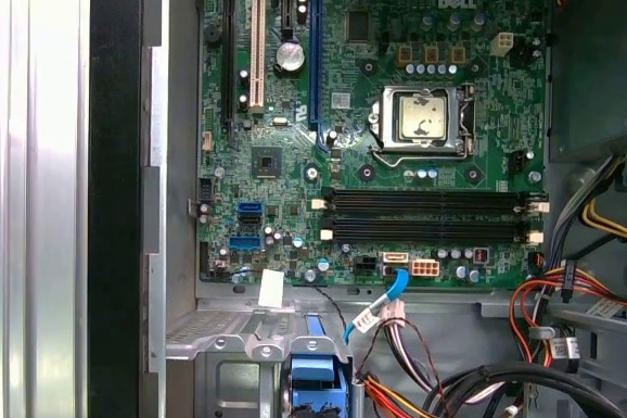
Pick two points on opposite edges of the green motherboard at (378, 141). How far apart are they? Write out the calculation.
Actual span ≈ 24.4 cm
Endpoints: (202, 139), (544, 143)
Apparent span = √((544 − 202)² + (143 − 139)²) = 342 px
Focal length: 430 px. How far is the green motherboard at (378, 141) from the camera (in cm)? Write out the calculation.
Distance from the camera = focal length × actual span ÷ apparent span = 430 × 24.4 ÷ 342 = 30.7 cm
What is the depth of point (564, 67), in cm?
29.8
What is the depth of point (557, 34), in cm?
30.6
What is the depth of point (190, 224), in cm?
29.8
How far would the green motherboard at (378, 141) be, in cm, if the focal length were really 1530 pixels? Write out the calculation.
Distance from the camera = focal length × actual span ÷ apparent span = 1530 × 24.4 ÷ 342 = 109.2 cm
